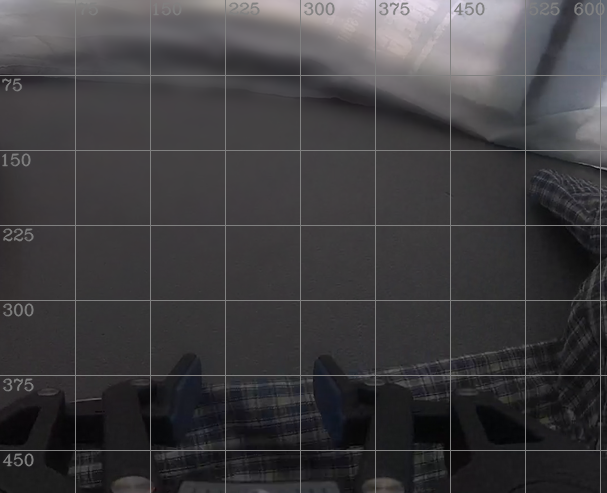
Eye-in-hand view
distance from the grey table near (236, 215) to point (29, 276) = 12.8cm
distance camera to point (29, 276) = 20.6cm
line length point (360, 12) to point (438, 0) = 6.1cm
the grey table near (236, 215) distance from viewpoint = 24.2cm
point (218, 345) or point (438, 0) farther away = point (438, 0)
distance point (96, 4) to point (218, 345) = 33.4cm
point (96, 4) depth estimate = 31.2cm
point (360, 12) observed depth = 28.8cm
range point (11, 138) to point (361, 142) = 27.7cm
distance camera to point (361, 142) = 29.1cm
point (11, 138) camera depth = 27.6cm
